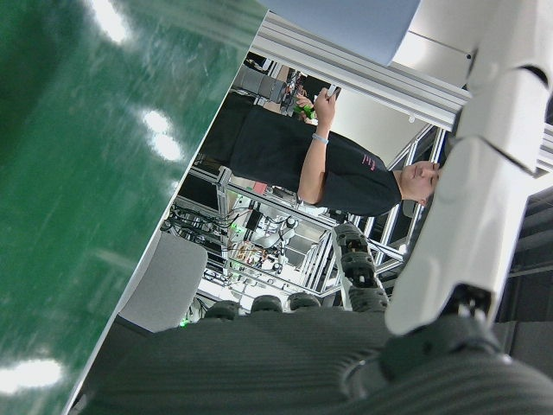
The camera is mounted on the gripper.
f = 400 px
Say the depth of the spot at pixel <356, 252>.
The spot at pixel <356, 252> sits about 8.1 in away.
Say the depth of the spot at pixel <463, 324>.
The spot at pixel <463, 324> sits about 2.8 in away.
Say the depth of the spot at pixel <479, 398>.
The spot at pixel <479, 398> sits about 2.5 in away.
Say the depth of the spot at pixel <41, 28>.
The spot at pixel <41, 28> sits about 4.3 in away.
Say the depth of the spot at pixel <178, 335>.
The spot at pixel <178, 335> sits about 3.6 in away.
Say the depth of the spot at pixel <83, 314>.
The spot at pixel <83, 314> sits about 9.1 in away.
